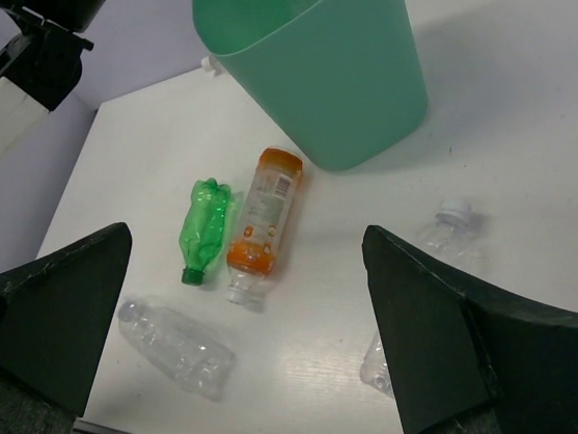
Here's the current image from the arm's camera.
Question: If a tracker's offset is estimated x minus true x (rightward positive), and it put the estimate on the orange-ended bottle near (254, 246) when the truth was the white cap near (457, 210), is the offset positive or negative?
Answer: negative

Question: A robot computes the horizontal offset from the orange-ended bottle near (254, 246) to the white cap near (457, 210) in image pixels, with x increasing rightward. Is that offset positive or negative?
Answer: positive

